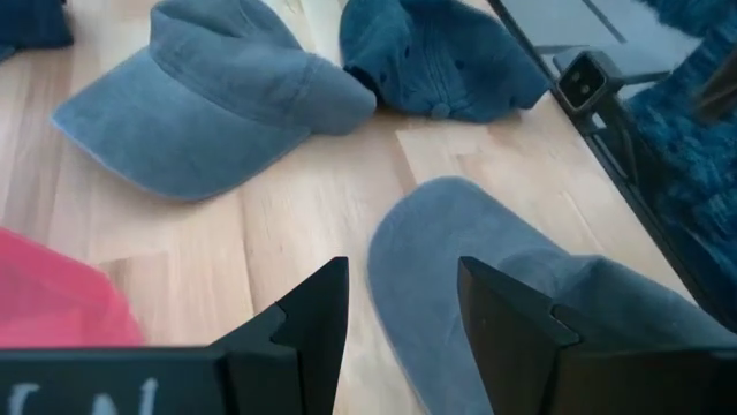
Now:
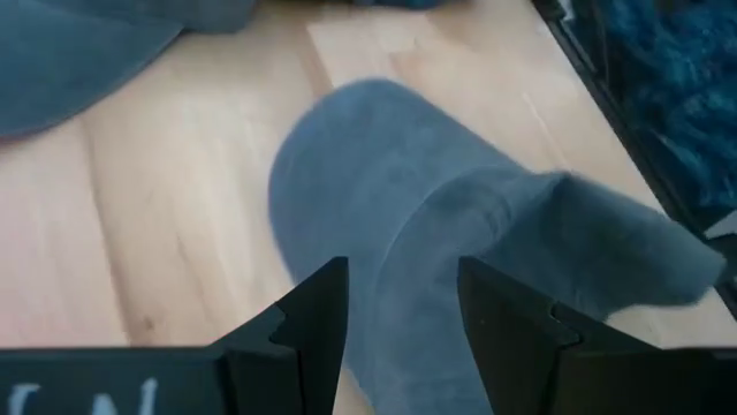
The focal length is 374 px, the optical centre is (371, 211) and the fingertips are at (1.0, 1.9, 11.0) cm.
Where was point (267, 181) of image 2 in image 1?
[368, 248]
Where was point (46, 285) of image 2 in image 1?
[209, 305]
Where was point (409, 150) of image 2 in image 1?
[477, 231]
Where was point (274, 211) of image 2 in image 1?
[373, 270]
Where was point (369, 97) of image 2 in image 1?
[445, 188]
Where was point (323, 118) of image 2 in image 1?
[410, 204]
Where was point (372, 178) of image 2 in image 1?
[450, 250]
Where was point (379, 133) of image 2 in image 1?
[456, 217]
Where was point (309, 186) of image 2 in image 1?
[401, 253]
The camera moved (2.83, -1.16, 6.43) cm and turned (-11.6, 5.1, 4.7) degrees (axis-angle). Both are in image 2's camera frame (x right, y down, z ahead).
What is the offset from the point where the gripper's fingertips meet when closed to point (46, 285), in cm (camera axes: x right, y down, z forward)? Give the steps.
Match in image 1: (209, 305)
Lens distortion: small
Corrected for the turn = (209, 305) rotated by (11.6, -5.1, -4.7) degrees = (179, 244)
Shift in x = 179 - 46 = 133 px
Pixels from centre = 179 - 371 = -192 px
Depth = (focal length * move right - pixels from centre * move ahead) / shift = (374 * 2.83 - (-192) * 6.43) / 133 = (1058.42 - (-1234.56)) / 133 = 2292.98 / 133 = 17.2 cm
Right of the camera: about -15.2 cm
Down from the camera: about 3.4 cm
From the fingertips = (right, down, depth) - fingertips = (-15.2, 3.4, 17.2) - (1.0, 1.9, 11.0) = (-16.2, 1.5, 6.2) cm
Would closing now pinch that exact spot? no
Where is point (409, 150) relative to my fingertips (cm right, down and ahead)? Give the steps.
Match in image 1: (477, 231)
Lens distortion: small
Corrected for the turn = (477, 231) rotated by (11.6, -5.1, -4.7) degrees = (441, 148)
Shift in x = 441 - 409 = 32 px
Pixels from centre = 441 - 371 = 70 px
Depth = (focal length * move right - pixels from centre * move ahead) / shift = (374 * 2.83 - 70 * 6.43) / 32 = (1058.42 - 450.1) / 32 = 608.32 / 32 = 19.0 cm
Right of the camera = (x - centre x) * depth / focal length = (409 - 371) * 19.0 / 374 = 1.9 cm
Down from the camera = (y - centre y) * depth / focal length = (150 - 211) * 19.0 / 374 = -3.1 cm
From the fingertips = (right, down, depth) - fingertips = (1.9, -3.1, 19.0) - (1.0, 1.9, 11.0) = (0.9, -5.0, 8.0) cm
Would closing now pinch that exact spot? no
